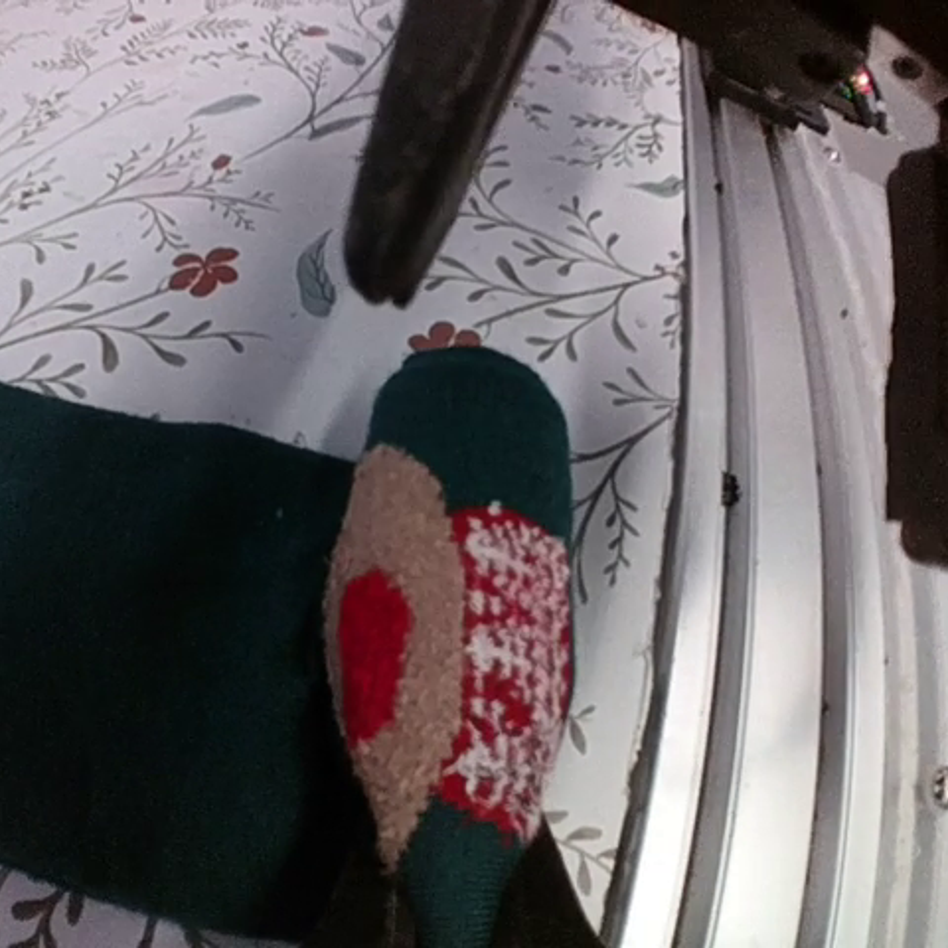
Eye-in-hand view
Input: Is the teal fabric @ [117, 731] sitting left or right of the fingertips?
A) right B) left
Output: B
